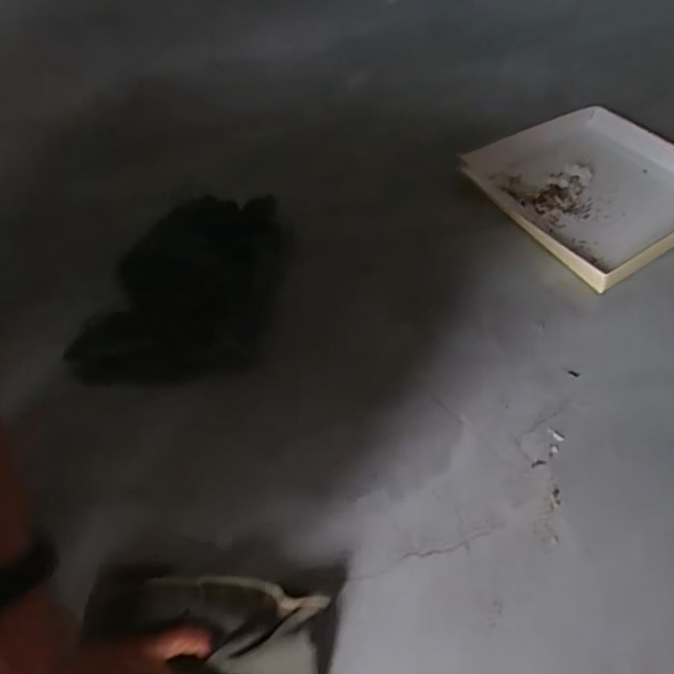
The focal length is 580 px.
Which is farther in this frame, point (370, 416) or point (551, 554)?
point (370, 416)

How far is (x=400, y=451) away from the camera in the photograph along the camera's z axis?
0.516 meters

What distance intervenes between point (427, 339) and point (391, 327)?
0.038 m

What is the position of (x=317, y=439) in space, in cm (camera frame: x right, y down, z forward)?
(-1.7, 9.2, 52.6)

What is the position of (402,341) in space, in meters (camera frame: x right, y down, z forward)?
(0.066, 0.005, 0.583)

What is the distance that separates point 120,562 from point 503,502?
31.1 centimetres

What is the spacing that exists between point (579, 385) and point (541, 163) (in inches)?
13.47

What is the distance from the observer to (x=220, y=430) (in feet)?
1.752

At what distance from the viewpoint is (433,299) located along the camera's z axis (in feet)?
2.005

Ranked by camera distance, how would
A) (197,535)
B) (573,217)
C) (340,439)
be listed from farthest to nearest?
(573,217) > (340,439) > (197,535)

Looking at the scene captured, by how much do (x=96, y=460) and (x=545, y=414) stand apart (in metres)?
0.404

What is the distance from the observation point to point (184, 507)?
49.5 centimetres

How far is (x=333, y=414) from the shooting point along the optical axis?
0.537 m

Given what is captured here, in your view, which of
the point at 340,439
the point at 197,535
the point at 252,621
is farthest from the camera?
the point at 340,439

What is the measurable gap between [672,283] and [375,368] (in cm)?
35.3

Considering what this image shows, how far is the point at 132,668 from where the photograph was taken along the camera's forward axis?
1.322 ft

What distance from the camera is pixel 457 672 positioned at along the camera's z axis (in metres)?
0.418

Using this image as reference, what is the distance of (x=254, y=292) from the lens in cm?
62.0

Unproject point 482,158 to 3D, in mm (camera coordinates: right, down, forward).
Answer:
(185, -226, 718)

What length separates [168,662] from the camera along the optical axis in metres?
0.410

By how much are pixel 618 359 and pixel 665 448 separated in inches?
3.87

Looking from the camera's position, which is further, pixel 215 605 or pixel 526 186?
pixel 526 186

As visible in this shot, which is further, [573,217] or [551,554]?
[573,217]
